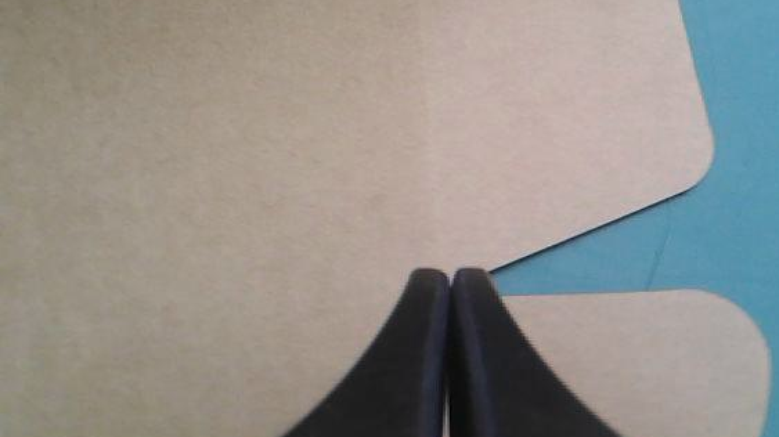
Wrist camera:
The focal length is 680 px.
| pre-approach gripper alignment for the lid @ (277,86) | 6.0 cm to the left, 0.4 cm up |
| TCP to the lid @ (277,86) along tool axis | 13.1 cm |
